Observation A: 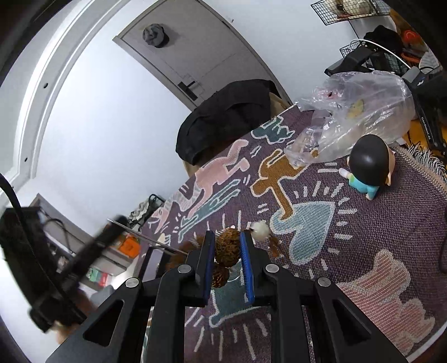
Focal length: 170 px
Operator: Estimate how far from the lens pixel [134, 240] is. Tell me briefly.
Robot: The depth of pixel [134, 240] is 226.5 centimetres.
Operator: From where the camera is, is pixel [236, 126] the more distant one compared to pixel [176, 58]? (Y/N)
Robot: N
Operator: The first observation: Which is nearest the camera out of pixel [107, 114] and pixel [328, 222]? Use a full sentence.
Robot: Weighing pixel [107, 114] against pixel [328, 222] for camera distance, the nearer is pixel [328, 222].
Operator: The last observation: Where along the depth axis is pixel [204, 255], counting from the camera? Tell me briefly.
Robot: The distance between the lens and pixel [204, 255] is 9.0 centimetres.
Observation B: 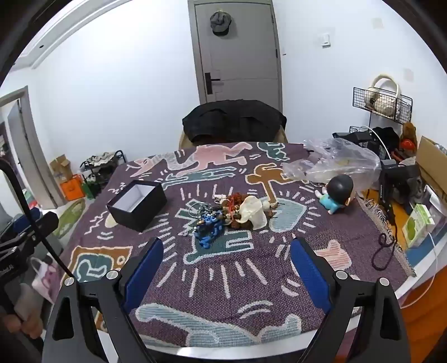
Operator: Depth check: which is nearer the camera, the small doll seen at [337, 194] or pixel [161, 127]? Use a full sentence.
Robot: Depth-wise, of the small doll seen at [337, 194] and pixel [161, 127], the nearer is the small doll seen at [337, 194].
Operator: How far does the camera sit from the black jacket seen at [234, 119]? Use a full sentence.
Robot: Looking through the camera, the black jacket seen at [234, 119] is about 75.7 centimetres away.
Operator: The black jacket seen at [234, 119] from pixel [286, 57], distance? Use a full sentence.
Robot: The real-world distance between the black jacket seen at [234, 119] and pixel [286, 57] is approximately 119.3 centimetres.
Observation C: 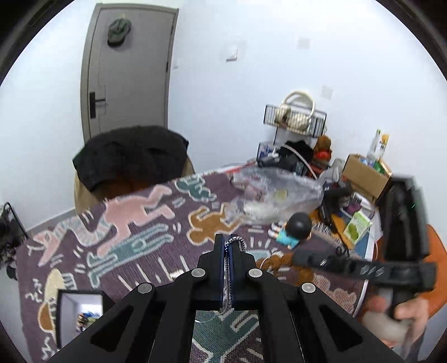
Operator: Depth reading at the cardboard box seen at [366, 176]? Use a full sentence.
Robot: The camera sees the cardboard box seen at [366, 176] at a depth of 39.2 centimetres.
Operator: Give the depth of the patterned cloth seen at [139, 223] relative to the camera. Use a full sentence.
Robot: The depth at the patterned cloth seen at [139, 223] is 39.5 centimetres.
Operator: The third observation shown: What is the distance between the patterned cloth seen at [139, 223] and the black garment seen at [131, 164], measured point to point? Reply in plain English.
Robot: Straight-line distance, the patterned cloth seen at [139, 223] to the black garment seen at [131, 164]: 29.6 centimetres.
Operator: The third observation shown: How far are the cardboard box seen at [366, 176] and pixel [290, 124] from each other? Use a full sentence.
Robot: The segment joining the cardboard box seen at [366, 176] and pixel [290, 124] has a length of 40.9 centimetres.
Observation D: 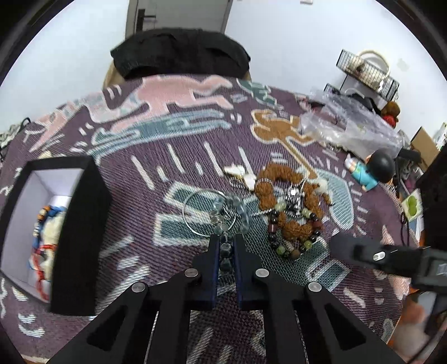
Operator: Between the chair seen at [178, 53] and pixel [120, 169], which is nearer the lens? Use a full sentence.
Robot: Comparing how far pixel [120, 169] and the chair seen at [178, 53] are from the camera, the nearer is pixel [120, 169].
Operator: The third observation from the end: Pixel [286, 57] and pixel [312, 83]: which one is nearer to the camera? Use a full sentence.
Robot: For pixel [286, 57] versus pixel [312, 83], closer to the camera is pixel [312, 83].
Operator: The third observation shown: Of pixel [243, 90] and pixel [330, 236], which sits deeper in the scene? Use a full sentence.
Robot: Checking pixel [243, 90] against pixel [330, 236], the farther from the camera turns out to be pixel [243, 90].
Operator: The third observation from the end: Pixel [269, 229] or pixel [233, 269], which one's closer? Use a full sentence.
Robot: Out of pixel [233, 269] and pixel [269, 229], closest to the camera is pixel [233, 269].
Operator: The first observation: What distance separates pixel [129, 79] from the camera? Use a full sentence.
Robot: Relative to the camera, pixel [129, 79] sits at a depth of 121.2 centimetres.
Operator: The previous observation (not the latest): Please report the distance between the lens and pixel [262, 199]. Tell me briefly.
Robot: The range from the camera to pixel [262, 199] is 46.5 centimetres.
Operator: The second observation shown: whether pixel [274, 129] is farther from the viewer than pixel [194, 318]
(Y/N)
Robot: Y
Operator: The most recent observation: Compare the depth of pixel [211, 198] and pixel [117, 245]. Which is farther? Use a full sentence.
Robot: Between pixel [211, 198] and pixel [117, 245], the one lying at greater depth is pixel [211, 198].
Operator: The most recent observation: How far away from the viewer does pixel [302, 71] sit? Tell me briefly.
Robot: Pixel [302, 71] lies at roughly 71.5 centimetres from the camera.
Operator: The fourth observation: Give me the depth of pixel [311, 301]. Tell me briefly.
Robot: Pixel [311, 301] lies at roughly 5.6 centimetres from the camera.
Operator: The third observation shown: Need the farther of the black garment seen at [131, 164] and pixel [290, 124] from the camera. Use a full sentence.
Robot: Checking the black garment seen at [131, 164] against pixel [290, 124], the farther from the camera turns out to be pixel [290, 124].
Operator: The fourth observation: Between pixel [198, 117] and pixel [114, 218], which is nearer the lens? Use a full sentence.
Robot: Between pixel [114, 218] and pixel [198, 117], the lens is nearest to pixel [114, 218].
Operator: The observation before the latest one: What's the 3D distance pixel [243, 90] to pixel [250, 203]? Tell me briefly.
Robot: Pixel [243, 90] and pixel [250, 203] sit about 79.2 centimetres from each other.
